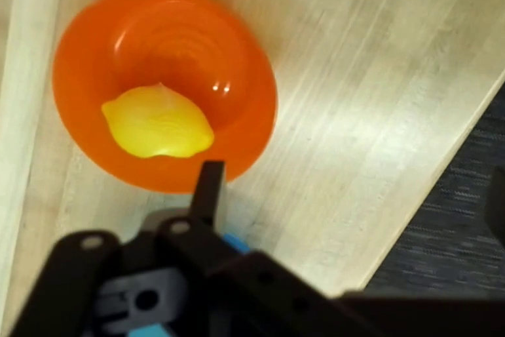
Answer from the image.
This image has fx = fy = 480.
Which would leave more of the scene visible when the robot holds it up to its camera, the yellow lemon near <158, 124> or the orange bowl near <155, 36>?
The yellow lemon
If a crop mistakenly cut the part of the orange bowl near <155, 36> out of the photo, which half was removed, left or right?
Left
